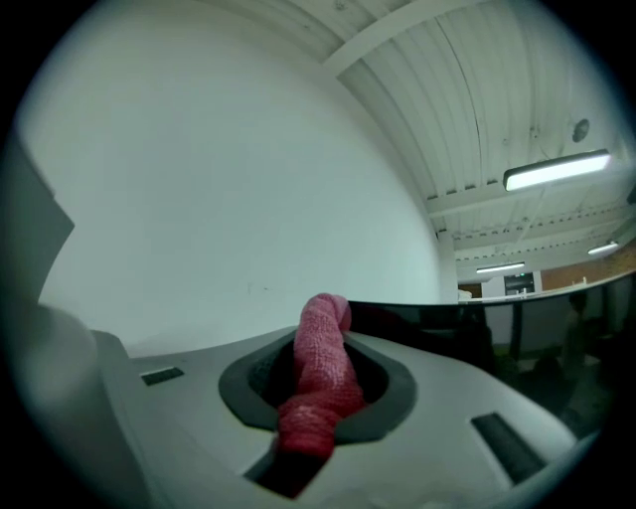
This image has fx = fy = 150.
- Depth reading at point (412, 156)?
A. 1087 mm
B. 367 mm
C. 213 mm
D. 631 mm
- A. 1087 mm
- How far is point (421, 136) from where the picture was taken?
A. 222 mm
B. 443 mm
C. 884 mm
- C. 884 mm
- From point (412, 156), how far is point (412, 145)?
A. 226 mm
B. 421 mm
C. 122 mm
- C. 122 mm
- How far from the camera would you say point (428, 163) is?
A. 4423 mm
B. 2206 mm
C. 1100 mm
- C. 1100 mm
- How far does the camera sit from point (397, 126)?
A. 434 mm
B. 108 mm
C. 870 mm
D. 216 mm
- C. 870 mm
